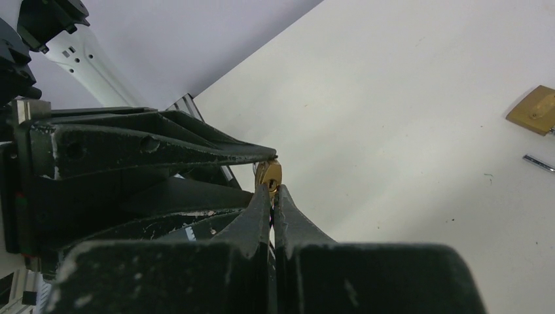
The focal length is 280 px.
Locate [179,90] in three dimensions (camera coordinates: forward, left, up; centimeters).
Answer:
(78.4, 27.0, 18.7)

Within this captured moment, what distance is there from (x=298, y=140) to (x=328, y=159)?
0.08m

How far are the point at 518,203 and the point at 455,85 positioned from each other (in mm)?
216

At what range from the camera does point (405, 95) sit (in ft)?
1.65

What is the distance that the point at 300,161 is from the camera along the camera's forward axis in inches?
20.52

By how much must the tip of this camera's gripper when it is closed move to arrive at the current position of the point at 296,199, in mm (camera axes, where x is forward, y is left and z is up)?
(334, -36, -54)

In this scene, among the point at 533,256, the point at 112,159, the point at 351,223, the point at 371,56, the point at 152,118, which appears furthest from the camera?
the point at 371,56

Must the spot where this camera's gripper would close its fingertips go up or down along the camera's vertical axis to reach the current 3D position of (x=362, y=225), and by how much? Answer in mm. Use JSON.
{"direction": "down", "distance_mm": 82}

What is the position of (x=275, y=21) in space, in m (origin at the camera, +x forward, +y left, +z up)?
(0.784, 0.002, 0.379)

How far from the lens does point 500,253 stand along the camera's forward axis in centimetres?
33.3

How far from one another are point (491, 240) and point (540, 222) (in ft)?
0.18

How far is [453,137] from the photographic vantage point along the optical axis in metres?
0.43

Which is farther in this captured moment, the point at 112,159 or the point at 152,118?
the point at 152,118

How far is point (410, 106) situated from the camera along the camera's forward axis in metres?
0.49

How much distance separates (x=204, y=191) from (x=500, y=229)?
0.36 m

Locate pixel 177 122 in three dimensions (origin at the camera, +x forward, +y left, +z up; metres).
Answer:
(0.195, 0.068, 0.025)

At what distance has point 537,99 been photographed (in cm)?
39.4

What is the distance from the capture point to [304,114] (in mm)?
578

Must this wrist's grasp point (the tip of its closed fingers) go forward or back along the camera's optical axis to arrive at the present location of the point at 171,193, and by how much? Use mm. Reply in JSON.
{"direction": "forward", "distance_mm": 31}

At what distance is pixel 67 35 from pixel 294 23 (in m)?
0.54

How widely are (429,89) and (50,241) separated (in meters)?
0.54

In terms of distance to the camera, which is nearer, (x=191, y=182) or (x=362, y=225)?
(x=191, y=182)

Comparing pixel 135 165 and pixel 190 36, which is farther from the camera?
pixel 190 36

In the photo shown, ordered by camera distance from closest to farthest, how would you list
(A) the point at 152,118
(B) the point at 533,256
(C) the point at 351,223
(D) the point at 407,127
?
(A) the point at 152,118, (B) the point at 533,256, (C) the point at 351,223, (D) the point at 407,127

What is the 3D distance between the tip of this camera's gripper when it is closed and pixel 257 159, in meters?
0.03

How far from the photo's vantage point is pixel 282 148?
0.55 m

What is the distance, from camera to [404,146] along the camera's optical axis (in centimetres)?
45.2
